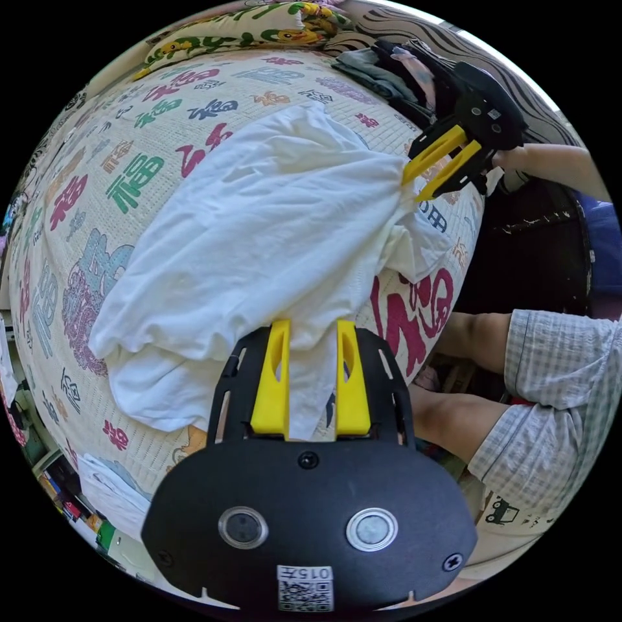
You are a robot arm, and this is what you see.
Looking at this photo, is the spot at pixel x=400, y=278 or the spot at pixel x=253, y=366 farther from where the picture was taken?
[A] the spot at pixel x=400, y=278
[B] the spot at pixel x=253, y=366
[A]
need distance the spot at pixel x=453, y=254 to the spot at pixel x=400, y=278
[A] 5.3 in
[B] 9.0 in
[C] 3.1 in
[A]
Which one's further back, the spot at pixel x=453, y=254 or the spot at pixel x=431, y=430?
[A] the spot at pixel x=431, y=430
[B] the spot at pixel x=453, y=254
[A]
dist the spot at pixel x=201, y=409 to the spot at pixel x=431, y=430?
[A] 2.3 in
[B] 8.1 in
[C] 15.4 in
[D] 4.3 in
[C]
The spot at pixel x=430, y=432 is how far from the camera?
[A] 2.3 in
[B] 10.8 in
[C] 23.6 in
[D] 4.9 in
[B]
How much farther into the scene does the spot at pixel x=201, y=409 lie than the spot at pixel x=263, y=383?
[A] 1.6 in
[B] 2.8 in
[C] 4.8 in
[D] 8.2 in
[B]
